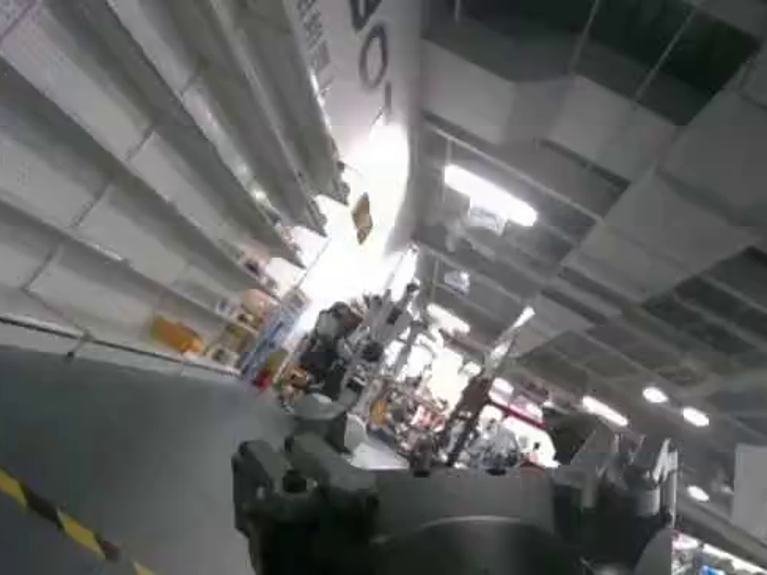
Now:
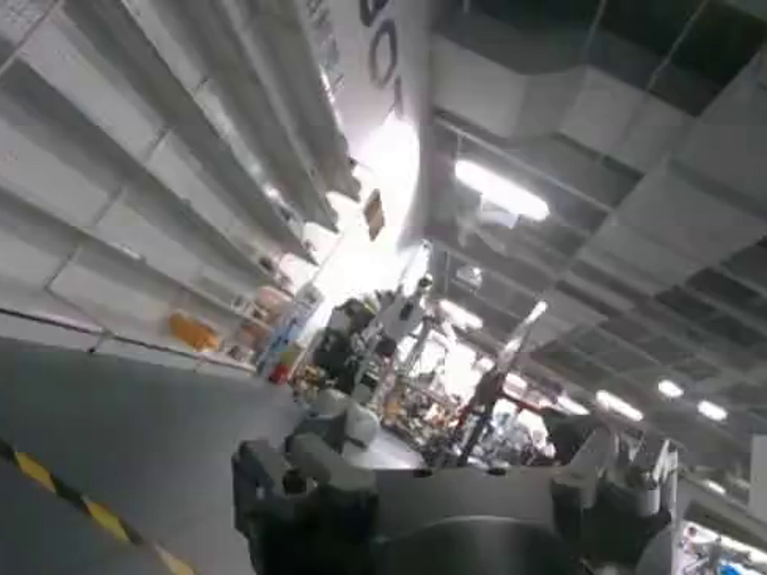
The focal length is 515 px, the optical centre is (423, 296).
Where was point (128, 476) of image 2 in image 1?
[104, 487]
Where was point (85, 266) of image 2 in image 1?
[66, 268]
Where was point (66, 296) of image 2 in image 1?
[45, 298]
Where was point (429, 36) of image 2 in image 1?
[420, 42]
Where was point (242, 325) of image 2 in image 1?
[227, 329]
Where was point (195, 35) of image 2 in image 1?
[183, 35]
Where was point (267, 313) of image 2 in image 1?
[253, 316]
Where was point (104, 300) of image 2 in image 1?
[85, 303]
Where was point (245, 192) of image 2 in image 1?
[232, 194]
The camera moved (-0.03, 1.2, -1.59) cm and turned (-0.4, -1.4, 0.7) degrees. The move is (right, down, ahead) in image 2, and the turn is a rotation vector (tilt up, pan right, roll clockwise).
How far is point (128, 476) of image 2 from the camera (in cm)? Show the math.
Same point in image 1: (104, 487)
Lens distortion: small
With the camera's turn undone = (104, 487) rotated by (0.4, 1.4, -0.7) degrees = (124, 484)
Parallax in y = 484 - 476 = 8 px, too small to triangulate
Depth by eye ≈ 124.2 cm
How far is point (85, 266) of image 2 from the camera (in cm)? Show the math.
Same point in image 1: (66, 268)
Lens distortion: small
With the camera's turn undone = (66, 268) rotated by (0.4, 1.4, -0.7) degrees = (84, 269)
Parallax in y = 269 - 266 = 3 px, too small to triangulate
Depth by eye ≈ 206.7 cm
